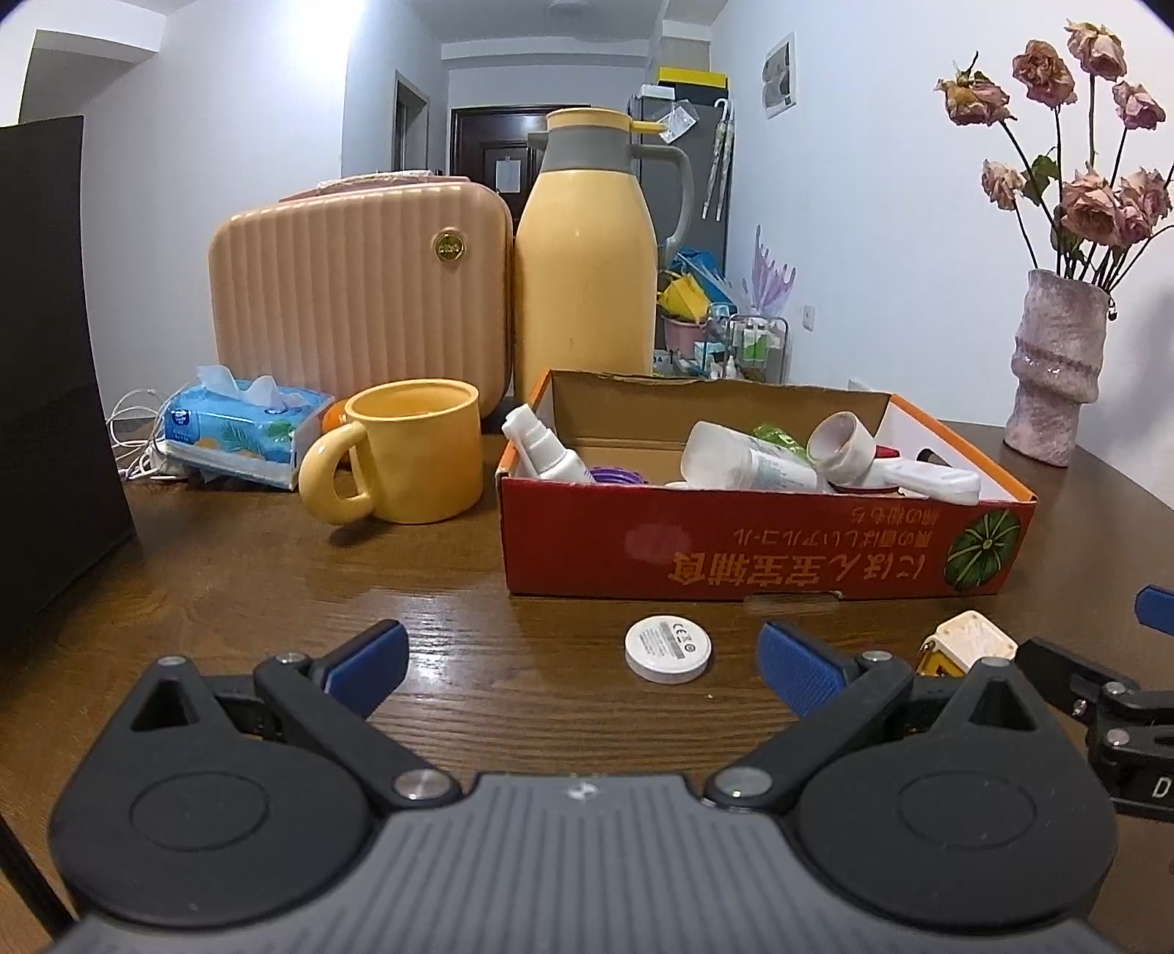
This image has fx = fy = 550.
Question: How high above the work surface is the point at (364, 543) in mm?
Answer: Its height is 0 millimeters.

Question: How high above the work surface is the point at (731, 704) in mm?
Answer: It's 0 millimeters up.

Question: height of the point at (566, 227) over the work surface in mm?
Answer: It's 195 millimeters up.

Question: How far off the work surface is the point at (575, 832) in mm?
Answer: Its height is 124 millimeters.

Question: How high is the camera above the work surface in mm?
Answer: It's 179 millimeters up.

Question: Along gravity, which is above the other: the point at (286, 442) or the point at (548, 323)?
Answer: The point at (548, 323) is higher.

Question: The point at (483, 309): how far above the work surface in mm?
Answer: Its height is 122 millimeters.

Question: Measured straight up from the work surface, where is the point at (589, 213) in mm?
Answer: Its height is 208 millimeters.

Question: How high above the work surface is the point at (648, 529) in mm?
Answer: It's 48 millimeters up.

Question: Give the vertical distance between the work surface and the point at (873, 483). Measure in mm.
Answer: It's 46 millimeters up.

